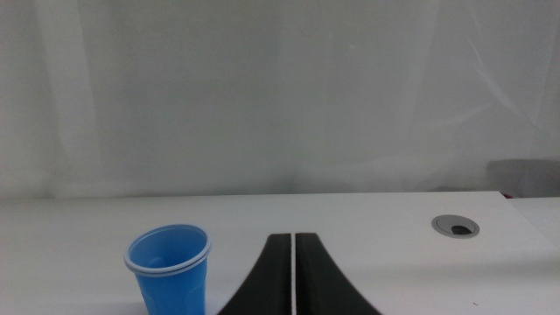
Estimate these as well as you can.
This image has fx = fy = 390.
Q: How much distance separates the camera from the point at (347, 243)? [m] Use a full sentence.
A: The point at (347, 243) is at a depth of 0.477 meters.
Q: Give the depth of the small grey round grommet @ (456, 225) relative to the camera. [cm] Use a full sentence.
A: The distance between the lens and the small grey round grommet @ (456, 225) is 51.2 centimeters.
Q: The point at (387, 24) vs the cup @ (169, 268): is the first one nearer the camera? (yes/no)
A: No
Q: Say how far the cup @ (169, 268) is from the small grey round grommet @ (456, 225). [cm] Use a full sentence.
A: The direct distance between the cup @ (169, 268) and the small grey round grommet @ (456, 225) works out to 37.7 centimeters.
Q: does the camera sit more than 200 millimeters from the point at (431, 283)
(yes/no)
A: Yes
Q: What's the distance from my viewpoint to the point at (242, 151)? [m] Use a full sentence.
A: The z-distance from the camera to the point at (242, 151) is 0.600 meters.
